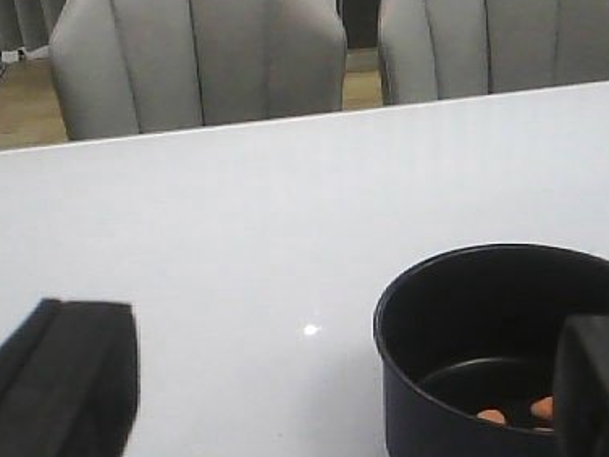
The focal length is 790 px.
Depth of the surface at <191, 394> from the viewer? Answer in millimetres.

526 mm

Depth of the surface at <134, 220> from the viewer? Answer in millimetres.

749 mm

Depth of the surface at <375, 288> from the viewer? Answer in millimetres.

623 mm

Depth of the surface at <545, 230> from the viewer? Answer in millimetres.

690 mm

